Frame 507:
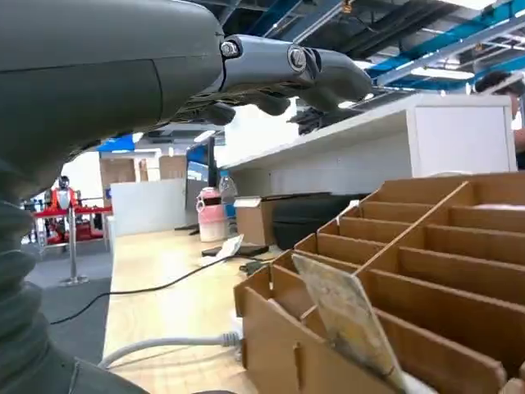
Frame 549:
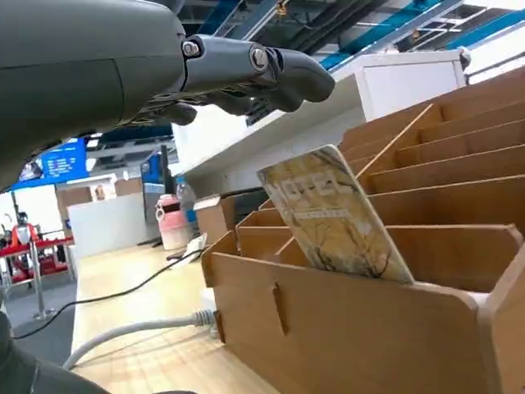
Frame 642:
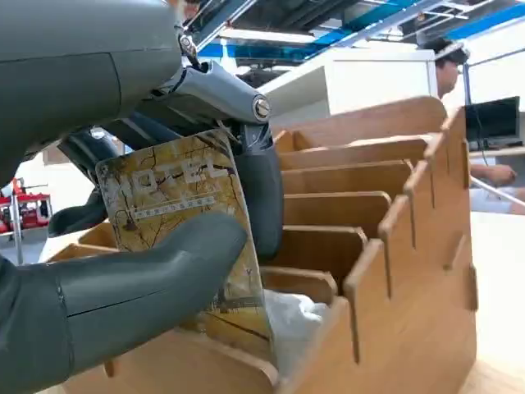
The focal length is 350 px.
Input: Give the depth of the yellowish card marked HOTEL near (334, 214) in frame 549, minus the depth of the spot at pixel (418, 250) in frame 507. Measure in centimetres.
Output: -7.5 cm
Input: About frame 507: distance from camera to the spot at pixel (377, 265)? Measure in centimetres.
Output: 18.2 cm
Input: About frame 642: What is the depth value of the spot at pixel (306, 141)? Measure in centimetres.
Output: 26.0 cm
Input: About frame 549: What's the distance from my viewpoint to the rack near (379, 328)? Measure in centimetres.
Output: 10.5 cm
